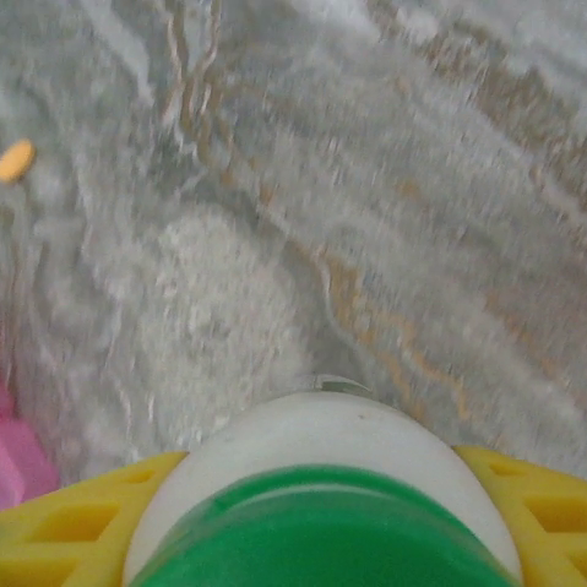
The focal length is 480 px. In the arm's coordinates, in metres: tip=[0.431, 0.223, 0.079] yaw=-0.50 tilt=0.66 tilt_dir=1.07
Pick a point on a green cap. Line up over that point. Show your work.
Green cap: at (302, 526)
Where the gripper would land: (320, 474)
Gap right in the image ≈ -0.001 m
Gap up in the image ≈ 0.003 m
Image right, in the arm's axes = (cos(yaw), sin(yaw)) = (cos(-0.50), sin(-0.50)) = (0.878, -0.479)
Image up, in the arm's axes = (-sin(yaw), cos(yaw)) = (0.479, 0.878)
Move = gap right × image right + gap up × image up = -0.001 × (0.878, -0.479) + 0.003 × (0.479, 0.878) = (0.001, 0.003) m
New position = tip + move = (0.431, 0.223) + (0.001, 0.003) = (0.432, 0.226) m
Length of the move = √(0.001² + 0.003²) = 0.003 m
Lined up to begin with (within 0.02 m)? 0.003 < 0.02, so yes
